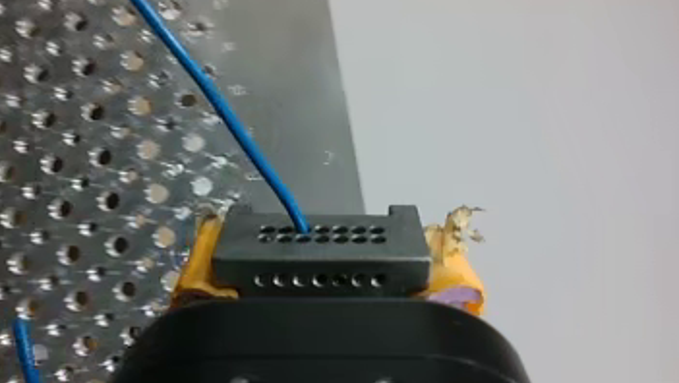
Estimate the camera's range to the connector near <316, 242>. Measure in millimetres. A rough figure will do. Just the number.
115
Report the depth value at the point at <397, 202>. Measure in millimetres. A rough figure will do. Just the number.
279
What is the depth value of the point at <70, 302>? Measure in millimetres. A rough figure will do. Just the number.
248
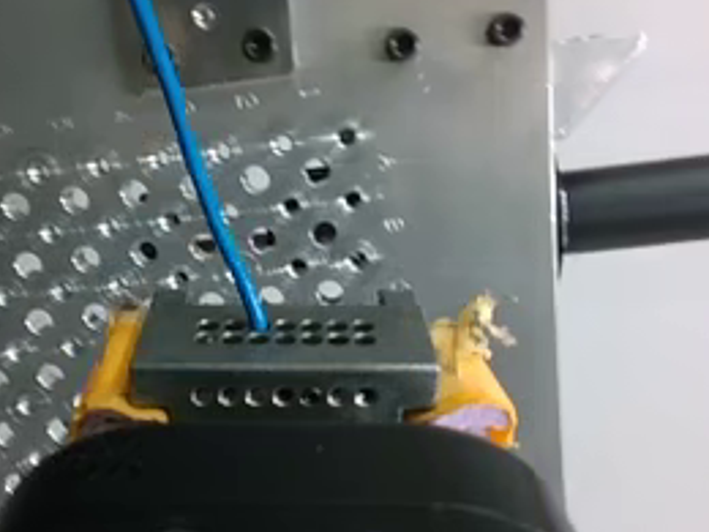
Estimate the camera's range to the black connector near <276, 353>. Measure in millimetres. A rough figure will do. Just the number.
114
Report the depth value at the point at <467, 94>. Measure in millimetres. A rough figure will do. Just the number.
258
What is the depth value of the point at <194, 437>? Measure in millimetres. A rough figure will do. Just the number.
85
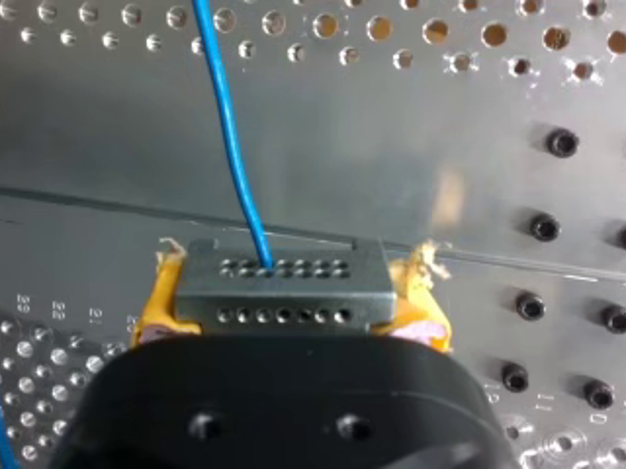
Estimate the camera's range to the point at <478, 280>. Measure in millimetres. A rough figure will do. Just the number.
230
Report the depth value at the connector near <280, 288>. Measure in millimetres. A rough figure will do. Just the number.
113
What is the depth value of the point at <313, 38>? Measure in millimetres. A rough figure will do. Just the number.
223
